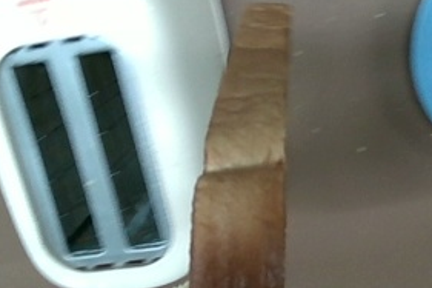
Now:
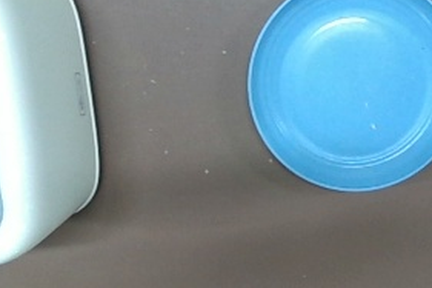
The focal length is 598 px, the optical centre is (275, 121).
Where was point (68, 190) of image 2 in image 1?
hidden
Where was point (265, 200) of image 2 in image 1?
[428, 178]
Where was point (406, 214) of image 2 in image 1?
out of view
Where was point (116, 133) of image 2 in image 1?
hidden
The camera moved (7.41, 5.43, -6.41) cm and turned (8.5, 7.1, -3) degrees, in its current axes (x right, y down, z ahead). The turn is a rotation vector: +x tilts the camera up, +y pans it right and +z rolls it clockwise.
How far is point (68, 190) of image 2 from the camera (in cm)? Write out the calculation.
In image 1: hidden, so can't triangulate
Depth ≈ 48.1 cm
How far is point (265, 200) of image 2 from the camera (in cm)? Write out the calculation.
In image 1: (428, 178)
Lens distortion: small
Without the rotation = (428, 178) rotated by (-8.5, -7.1, 3) degrees = (348, 273)
Shift in x = 348 - 265 = 83 px
Pixels from centre = 348 - 275 = 73 px
Depth = (focal length · move right - pixels from centre · move ahead) / shift = (598 · 7.41 - 73 · (-6.41)) / 83 = (4431.18 - (-467.93)) / 83 = 4899.11 / 83 = 59.0 cm
